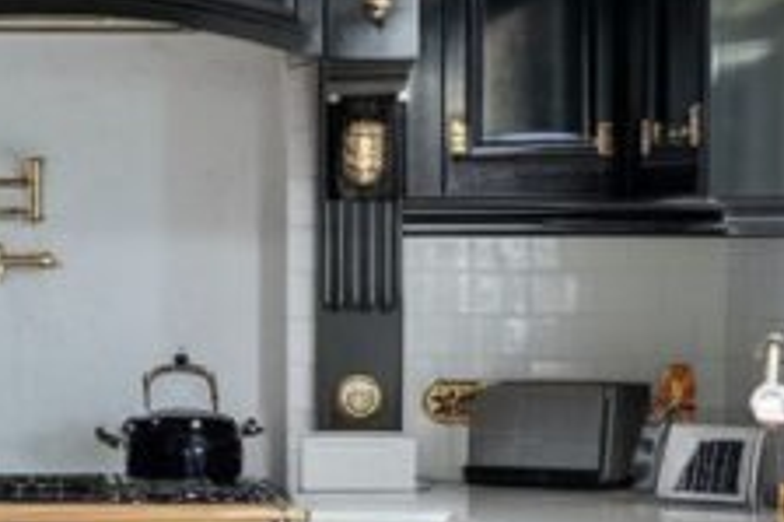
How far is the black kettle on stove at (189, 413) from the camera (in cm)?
463.3
